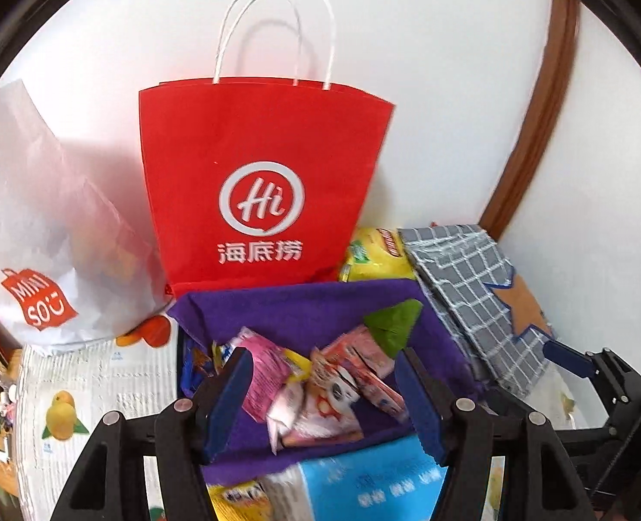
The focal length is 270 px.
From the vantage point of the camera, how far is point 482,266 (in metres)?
0.447

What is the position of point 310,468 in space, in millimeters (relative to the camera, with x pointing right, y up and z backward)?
(-8, -159, -159)

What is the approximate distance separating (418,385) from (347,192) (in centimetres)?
22.4

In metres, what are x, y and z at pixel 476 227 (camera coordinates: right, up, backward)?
(0.332, 0.078, -0.497)

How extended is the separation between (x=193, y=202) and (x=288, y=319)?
0.606ft

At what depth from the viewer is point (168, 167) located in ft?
0.640

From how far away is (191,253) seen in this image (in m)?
0.266

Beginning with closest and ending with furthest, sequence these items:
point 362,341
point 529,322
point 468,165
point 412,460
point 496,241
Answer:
point 412,460 < point 362,341 < point 529,322 < point 468,165 < point 496,241

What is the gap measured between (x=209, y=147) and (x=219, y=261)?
0.436 feet

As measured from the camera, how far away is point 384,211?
477 millimetres

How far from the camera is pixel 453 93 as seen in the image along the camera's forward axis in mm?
340

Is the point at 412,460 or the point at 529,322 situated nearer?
the point at 412,460

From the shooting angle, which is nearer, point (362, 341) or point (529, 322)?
point (362, 341)

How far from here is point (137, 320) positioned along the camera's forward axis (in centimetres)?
26.9

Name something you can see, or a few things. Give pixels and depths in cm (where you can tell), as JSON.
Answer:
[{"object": "bench", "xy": [113, 399], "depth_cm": 19.7}, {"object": "red label", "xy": [41, 299]}]

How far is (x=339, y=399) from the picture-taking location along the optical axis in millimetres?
208

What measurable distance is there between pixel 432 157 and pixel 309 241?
29.7cm

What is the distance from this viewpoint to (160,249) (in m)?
0.247
